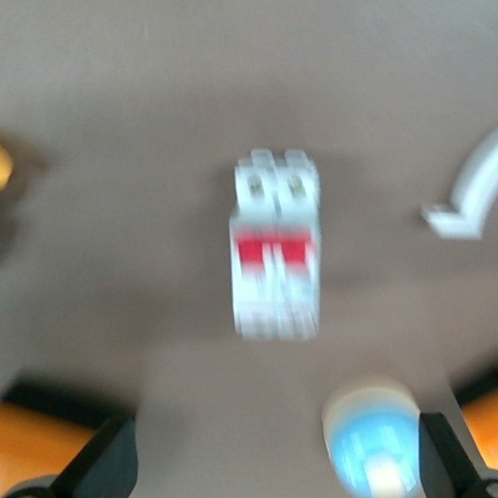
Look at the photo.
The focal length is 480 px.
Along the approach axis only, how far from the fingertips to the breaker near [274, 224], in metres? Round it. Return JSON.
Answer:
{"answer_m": 0.05}
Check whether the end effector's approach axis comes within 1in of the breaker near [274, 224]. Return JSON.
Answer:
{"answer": false}
